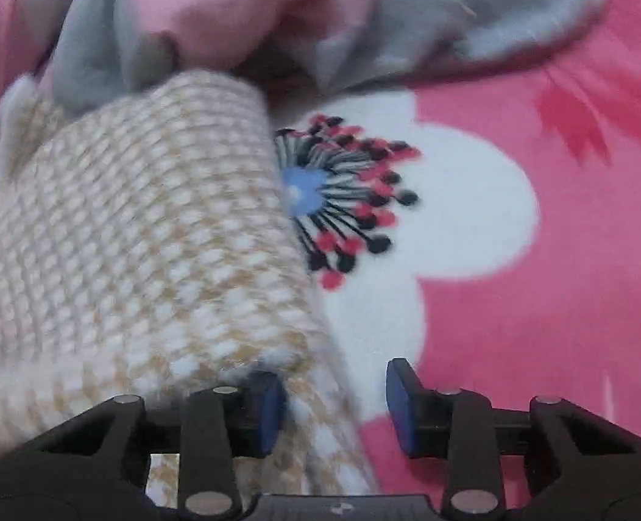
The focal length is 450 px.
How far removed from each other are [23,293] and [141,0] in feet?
0.58

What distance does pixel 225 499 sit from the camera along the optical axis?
0.195ft

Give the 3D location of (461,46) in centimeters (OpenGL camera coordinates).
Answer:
(9.3, 14.3, -27.2)

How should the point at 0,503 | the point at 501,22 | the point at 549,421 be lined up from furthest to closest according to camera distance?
the point at 501,22, the point at 549,421, the point at 0,503

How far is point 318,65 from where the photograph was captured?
270 mm

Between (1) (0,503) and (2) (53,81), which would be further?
(2) (53,81)

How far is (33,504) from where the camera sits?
5.0 cm

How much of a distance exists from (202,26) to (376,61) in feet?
0.36

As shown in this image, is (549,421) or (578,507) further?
(549,421)

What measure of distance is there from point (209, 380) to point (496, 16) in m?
0.29

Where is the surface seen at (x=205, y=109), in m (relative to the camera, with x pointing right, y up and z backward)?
(-0.058, 0.075, -0.216)

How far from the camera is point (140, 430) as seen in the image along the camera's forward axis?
81mm

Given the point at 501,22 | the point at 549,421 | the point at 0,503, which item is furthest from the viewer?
the point at 501,22

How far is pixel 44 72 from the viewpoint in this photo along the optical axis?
11.54 inches

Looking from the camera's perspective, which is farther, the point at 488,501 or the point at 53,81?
the point at 53,81

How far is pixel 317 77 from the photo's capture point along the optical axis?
11.02 inches

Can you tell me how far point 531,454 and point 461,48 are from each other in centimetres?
26.9

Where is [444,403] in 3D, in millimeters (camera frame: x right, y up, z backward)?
(27, -31, -95)

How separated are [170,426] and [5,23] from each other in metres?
0.35

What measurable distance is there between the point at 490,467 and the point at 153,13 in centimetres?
26.9

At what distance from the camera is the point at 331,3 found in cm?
25.2

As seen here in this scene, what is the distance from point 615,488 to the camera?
5.2cm

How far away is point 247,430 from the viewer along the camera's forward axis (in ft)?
0.29
